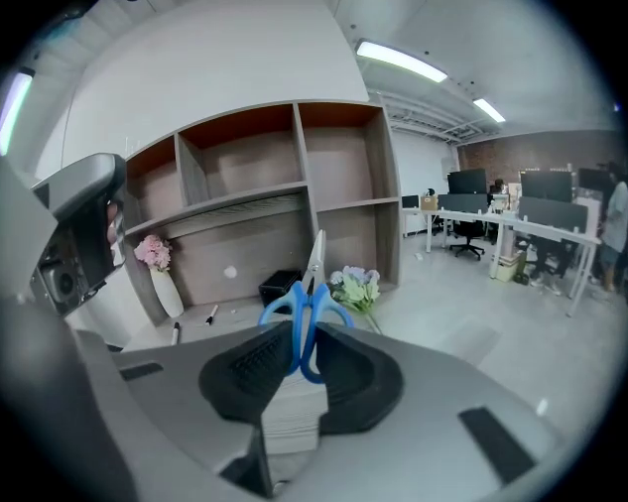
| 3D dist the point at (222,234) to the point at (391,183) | 550 mm |
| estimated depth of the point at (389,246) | 472 mm |
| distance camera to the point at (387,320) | 322 mm |
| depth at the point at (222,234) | 448 mm |
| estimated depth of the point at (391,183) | 395 mm |
